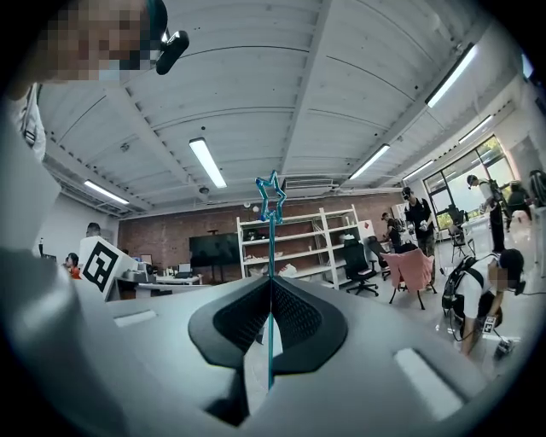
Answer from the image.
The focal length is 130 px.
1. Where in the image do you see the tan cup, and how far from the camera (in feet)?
tan cup not visible
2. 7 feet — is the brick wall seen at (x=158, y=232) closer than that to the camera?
no
